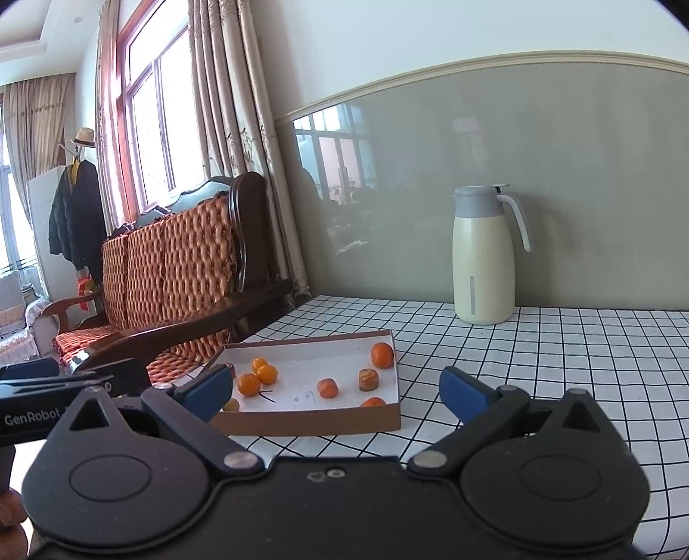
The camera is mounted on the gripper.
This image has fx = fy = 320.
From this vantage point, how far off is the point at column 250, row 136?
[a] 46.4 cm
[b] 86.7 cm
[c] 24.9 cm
[b]
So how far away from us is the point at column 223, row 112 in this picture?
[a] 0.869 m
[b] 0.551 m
[a]
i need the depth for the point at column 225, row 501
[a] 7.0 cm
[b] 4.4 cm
[b]
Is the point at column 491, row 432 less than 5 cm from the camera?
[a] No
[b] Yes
[a]
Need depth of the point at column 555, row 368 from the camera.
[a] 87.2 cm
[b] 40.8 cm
[b]
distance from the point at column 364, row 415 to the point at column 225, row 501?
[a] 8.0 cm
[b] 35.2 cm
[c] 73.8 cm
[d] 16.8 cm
[b]
